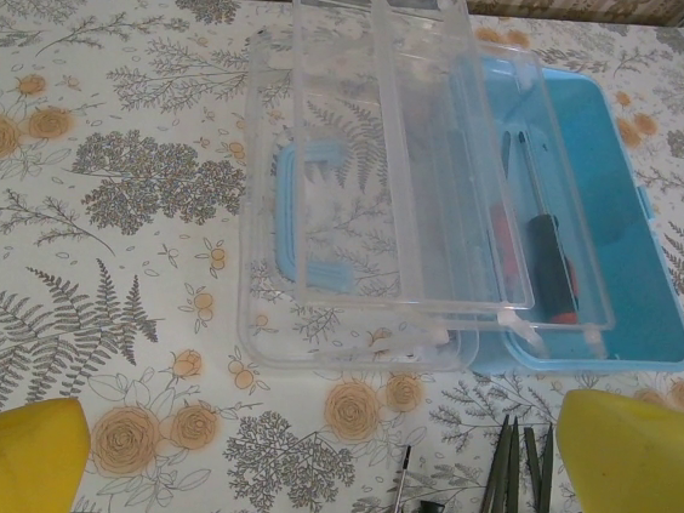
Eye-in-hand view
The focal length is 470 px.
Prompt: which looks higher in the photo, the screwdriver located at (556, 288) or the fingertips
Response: The screwdriver located at (556, 288) is higher in the photo.

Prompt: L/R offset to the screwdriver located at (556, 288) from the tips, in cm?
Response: For the screwdriver located at (556, 288): 20.0 centimeters to the right.

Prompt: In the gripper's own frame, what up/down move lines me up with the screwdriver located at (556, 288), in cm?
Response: The up/down offset of the screwdriver located at (556, 288) from the tool axis, in the gripper's own frame, is 13.2 centimeters down.

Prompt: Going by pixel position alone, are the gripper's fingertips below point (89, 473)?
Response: No.

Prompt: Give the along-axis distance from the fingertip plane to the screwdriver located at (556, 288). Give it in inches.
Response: Estimated 10.6 inches.

